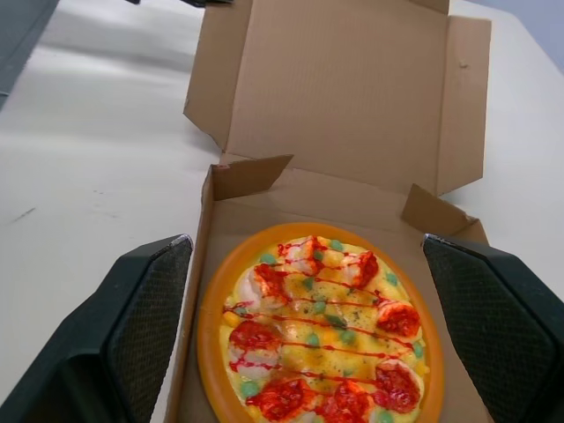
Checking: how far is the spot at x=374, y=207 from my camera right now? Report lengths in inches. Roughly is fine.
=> Roughly 12 in from the viewpoint.
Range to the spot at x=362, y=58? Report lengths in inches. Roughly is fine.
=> Roughly 13 in from the viewpoint.
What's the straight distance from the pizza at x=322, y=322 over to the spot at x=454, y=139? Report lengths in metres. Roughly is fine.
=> I get 0.22 m.
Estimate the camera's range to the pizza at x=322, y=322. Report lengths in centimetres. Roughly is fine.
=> It's about 22 cm away.
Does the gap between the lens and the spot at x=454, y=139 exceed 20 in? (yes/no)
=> no
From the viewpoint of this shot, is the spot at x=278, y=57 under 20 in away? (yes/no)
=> yes
